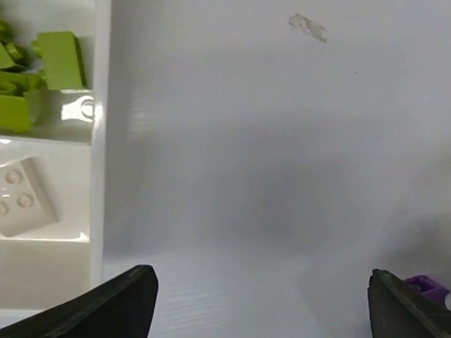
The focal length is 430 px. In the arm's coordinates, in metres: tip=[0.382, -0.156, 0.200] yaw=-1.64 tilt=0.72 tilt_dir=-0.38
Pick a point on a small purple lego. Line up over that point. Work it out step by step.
Small purple lego: at (436, 289)
Spot straight below the gripper: (203, 203)
Offset right in the image ≈ 0.190 m
Offset up in the image ≈ -0.076 m
Image right, in the arm's axes = (cos(yaw), sin(yaw)) = (cos(-1.64), sin(-1.64)) = (-0.069, -0.998)
Image up, in the arm's axes = (-sin(yaw), cos(yaw)) = (0.998, -0.069)
Move = offset right × image right + offset up × image up = 0.190 × (-0.069, -0.998) + (-0.076) × (0.998, -0.069) = (-0.089, -0.184) m
Target = tip + move = (0.382, -0.156) + (-0.089, -0.184) = (0.293, -0.340) m
Distance to move = √((-0.089)² + (-0.184)²) = 0.204 m
Lined up before the move (within 0.02 m)? 0.204 ≥ 0.02, so no
